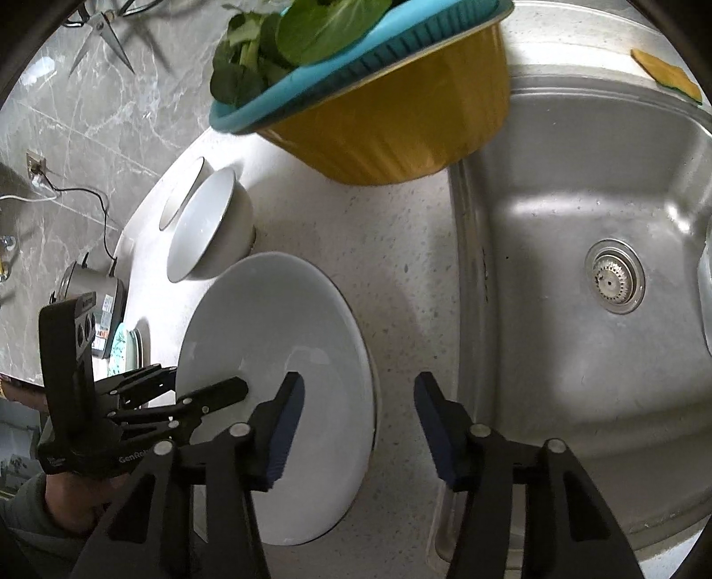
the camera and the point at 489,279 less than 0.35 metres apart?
Yep
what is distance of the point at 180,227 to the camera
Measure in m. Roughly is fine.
About 0.24 metres from the camera.
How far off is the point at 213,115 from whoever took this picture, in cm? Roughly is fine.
Estimated at 13 centimetres.
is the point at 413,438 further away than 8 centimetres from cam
Yep
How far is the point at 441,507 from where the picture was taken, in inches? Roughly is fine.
Looks like 4 inches.
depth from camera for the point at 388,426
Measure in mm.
Somewhere near 135 millimetres.
